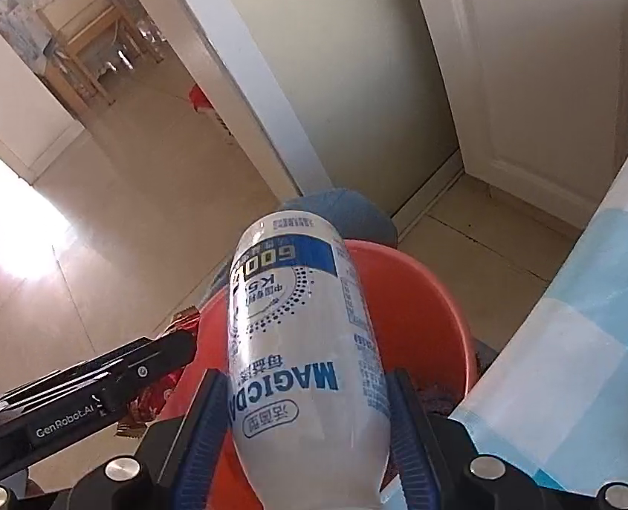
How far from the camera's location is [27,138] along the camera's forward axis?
2.027 meters

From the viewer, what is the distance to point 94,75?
2.284 meters

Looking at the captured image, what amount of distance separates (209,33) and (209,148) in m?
1.027

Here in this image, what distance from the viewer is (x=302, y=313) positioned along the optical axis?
113mm

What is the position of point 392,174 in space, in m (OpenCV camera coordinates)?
(0.149, -0.155, 0.857)

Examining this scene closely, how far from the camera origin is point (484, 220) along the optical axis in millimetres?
895

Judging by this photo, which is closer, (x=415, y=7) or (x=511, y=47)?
(x=511, y=47)

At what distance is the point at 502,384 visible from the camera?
156 mm

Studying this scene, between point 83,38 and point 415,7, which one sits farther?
point 83,38

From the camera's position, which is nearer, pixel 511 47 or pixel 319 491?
pixel 319 491

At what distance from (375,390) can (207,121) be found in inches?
64.87

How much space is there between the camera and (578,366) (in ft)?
0.480

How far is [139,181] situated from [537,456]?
5.399 feet

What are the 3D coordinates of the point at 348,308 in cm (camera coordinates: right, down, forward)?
(0.9, 1.4, 11.8)

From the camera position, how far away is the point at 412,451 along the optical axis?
88mm

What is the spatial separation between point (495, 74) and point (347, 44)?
0.228 meters

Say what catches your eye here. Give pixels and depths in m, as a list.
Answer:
- white bottle (302, 377): 0.100 m
- pink basin (429, 310): 0.300 m
- red wrapper (160, 396): 0.206 m

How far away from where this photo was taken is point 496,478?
0.070 m
